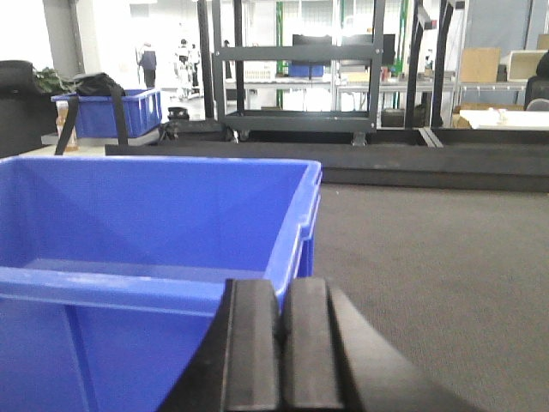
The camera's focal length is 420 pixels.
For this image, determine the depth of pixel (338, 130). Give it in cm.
177.5 cm.
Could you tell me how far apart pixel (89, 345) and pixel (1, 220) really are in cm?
40.1 cm.
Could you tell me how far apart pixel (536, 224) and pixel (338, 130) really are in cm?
105.8 cm.
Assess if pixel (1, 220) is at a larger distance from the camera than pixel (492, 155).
No.
